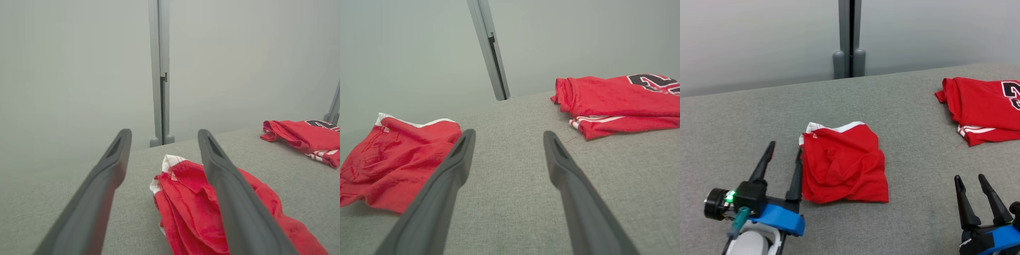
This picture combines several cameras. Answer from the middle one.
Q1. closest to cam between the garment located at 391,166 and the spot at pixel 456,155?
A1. The spot at pixel 456,155

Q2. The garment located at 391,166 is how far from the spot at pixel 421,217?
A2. 198 mm

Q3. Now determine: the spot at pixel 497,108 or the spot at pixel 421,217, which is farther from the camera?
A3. The spot at pixel 497,108

